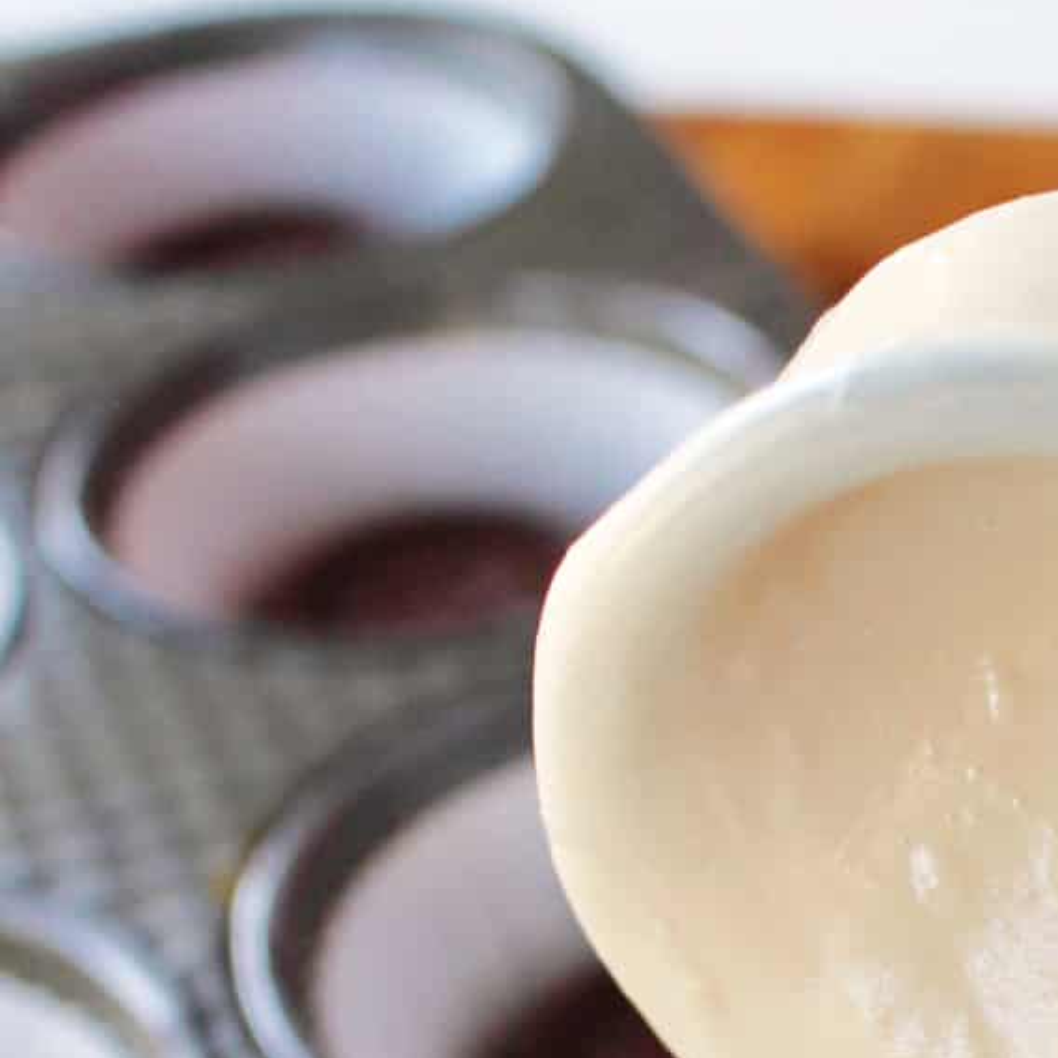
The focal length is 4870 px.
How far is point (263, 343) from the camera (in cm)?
44.1
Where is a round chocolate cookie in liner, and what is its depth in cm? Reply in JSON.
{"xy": [414, 574], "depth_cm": 45.7}
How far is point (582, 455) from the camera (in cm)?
45.1
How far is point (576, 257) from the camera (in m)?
0.449
